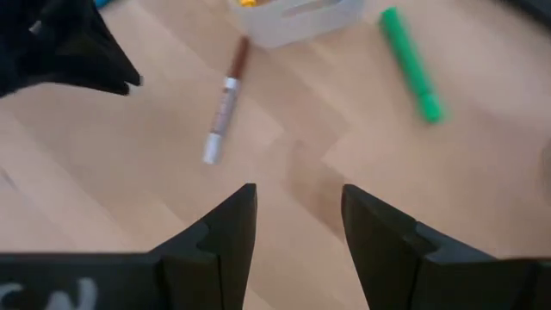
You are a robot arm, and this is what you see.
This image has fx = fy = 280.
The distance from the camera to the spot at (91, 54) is 20.0 centimeters.
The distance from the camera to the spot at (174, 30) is 30.8 centimeters.
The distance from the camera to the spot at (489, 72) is 27.9 centimeters.
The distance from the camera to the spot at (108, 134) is 29.8 centimeters.
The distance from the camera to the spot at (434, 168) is 27.2 centimeters.
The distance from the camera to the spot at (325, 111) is 28.6 centimeters.
